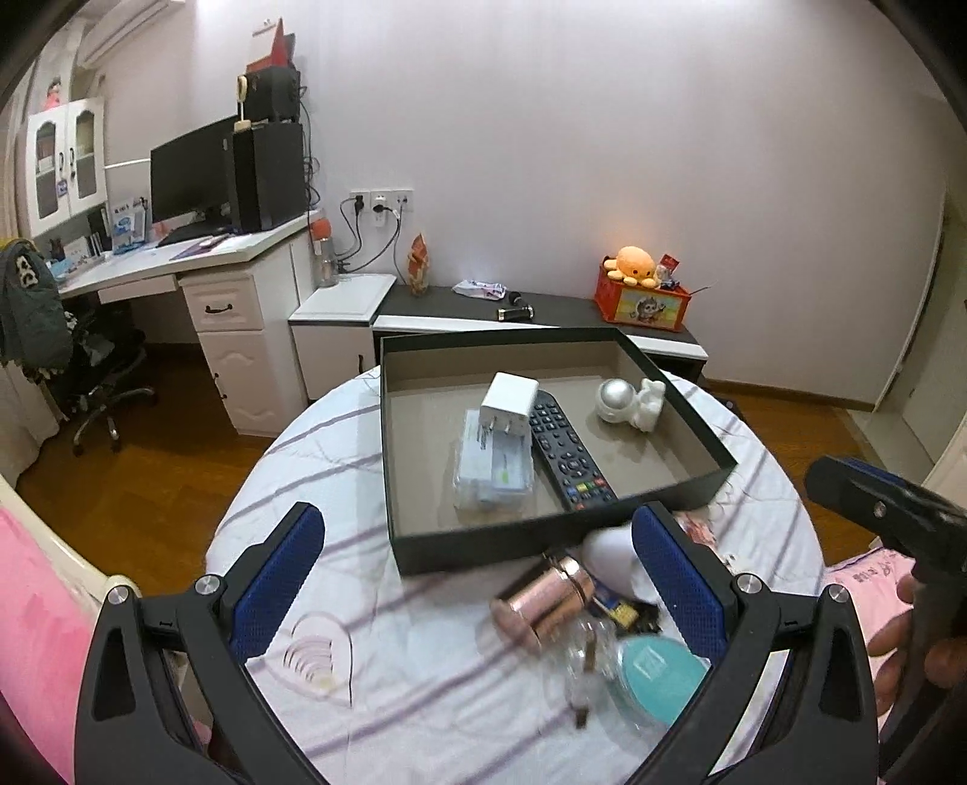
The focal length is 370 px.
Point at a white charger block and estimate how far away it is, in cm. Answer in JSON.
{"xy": [508, 401], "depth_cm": 30.0}
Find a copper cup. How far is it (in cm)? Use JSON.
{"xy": [552, 592], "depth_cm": 19.2}
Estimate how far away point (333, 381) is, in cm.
129.1
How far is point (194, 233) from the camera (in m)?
1.03
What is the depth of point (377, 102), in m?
0.99
